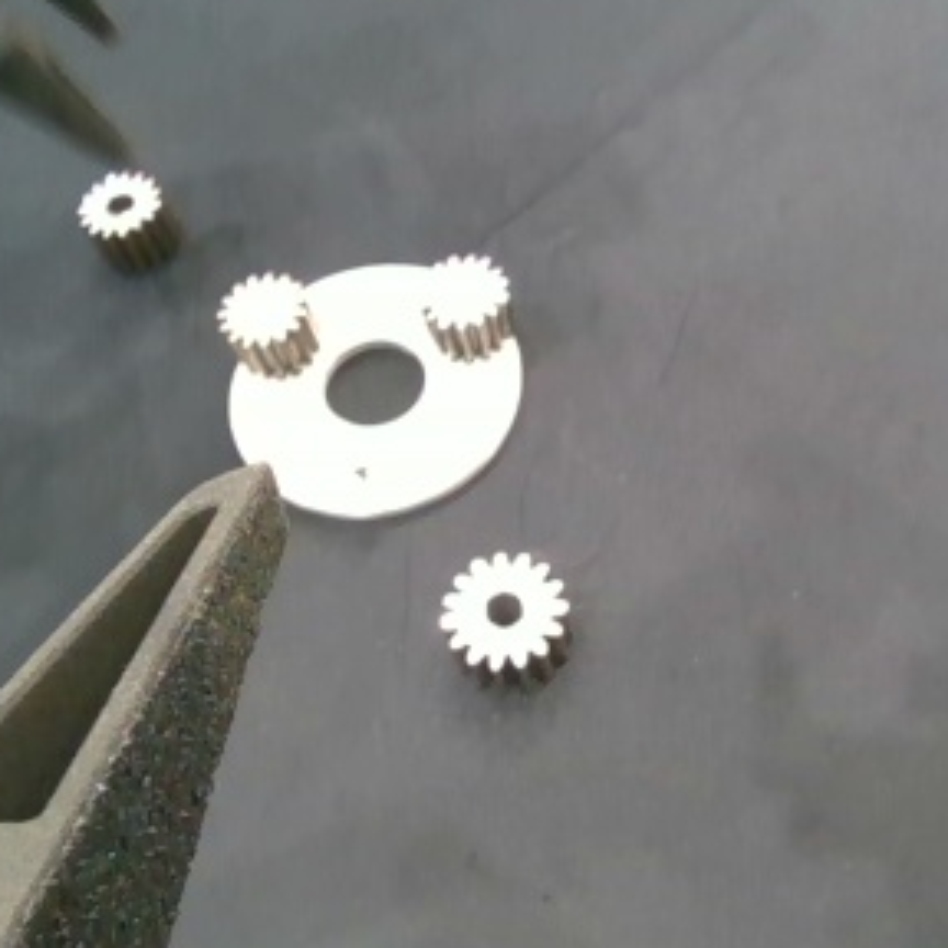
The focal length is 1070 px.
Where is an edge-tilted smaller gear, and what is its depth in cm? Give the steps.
Location: (126, 215)
Edge pixels: (106, 180), (153, 266)
Size in pixels = √((153 − 106)² + (266 − 180)²) = 98 px
Actual size ≈ 5.0 cm
Distance from the camera = focal length × actual size ÷ size in pixels = 1070 × 5.0 ÷ 98 = 54.6 cm
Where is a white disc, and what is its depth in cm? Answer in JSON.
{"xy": [360, 472], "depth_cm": 48.2}
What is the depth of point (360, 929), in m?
0.41
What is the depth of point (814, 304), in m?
0.52
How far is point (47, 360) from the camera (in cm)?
52.8
